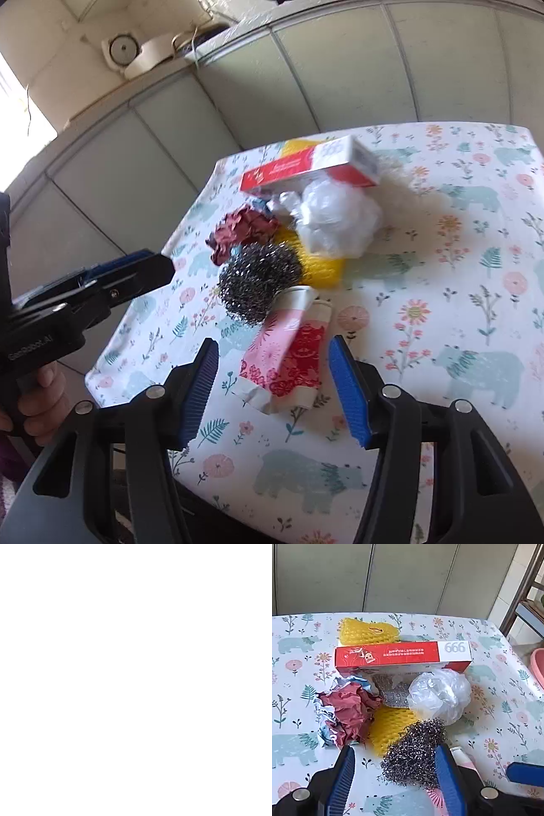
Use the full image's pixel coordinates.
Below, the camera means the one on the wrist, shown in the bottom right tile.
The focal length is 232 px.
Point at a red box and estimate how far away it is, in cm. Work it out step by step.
Pixel: (403, 655)
Edges: (334, 660), (471, 656)
Span in the image = √((471 - 334)² + (660 - 656)²) = 137 px
Physical span ≈ 13.6 cm
Distance = focal length · physical span / span in the image = 232 · 13.6 / 137 = 23.0 cm
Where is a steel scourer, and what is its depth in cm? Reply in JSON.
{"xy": [415, 754], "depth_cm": 17.2}
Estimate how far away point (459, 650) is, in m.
0.225
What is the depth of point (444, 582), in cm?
103.0
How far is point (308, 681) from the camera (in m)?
0.267
